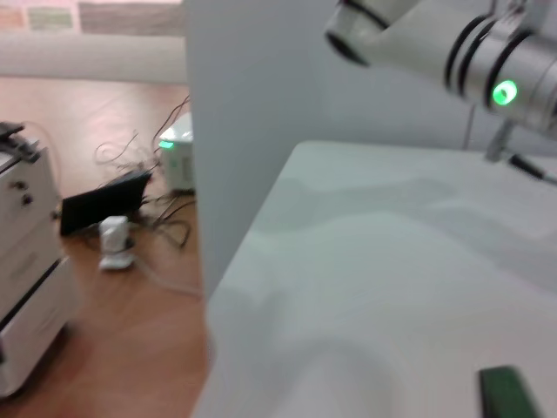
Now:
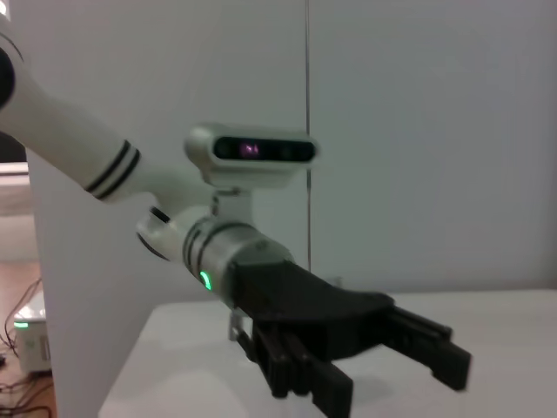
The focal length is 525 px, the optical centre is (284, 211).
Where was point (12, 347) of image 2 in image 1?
[158, 165]
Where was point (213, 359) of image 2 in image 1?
[358, 203]
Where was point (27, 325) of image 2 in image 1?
[172, 145]
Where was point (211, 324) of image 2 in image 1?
[357, 167]
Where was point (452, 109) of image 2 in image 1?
out of view
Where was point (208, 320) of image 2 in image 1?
[353, 162]
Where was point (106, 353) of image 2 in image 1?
[247, 181]
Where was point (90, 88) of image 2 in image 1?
out of view
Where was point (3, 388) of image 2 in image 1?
[150, 200]
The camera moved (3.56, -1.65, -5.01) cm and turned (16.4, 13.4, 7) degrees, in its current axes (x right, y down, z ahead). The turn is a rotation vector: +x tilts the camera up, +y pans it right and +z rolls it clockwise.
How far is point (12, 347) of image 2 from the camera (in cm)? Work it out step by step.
In image 1: (158, 165)
Lens distortion: small
With the camera's turn undone = (158, 165) rotated by (-16.4, -13.4, -7) degrees = (17, 346)
Shift in x = 17 - 12 = 5 px, too small to triangulate
Depth by eye ≈ 202.8 cm
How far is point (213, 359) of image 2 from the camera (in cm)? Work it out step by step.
In image 1: (358, 203)
Lens distortion: small
With the camera's turn undone = (358, 203) rotated by (-16.4, -13.4, -7) degrees = (242, 355)
Shift in x = 242 - 213 = 29 px
Pixels from centre = 242 - 284 = -42 px
Depth = (focal length * move right - pixels from centre * move ahead) / shift = (525 * 3.56 - (-42) * (-5.01)) / 29 = (1869 - 210.42) / 29 = 1658.58 / 29 = 57.2 cm
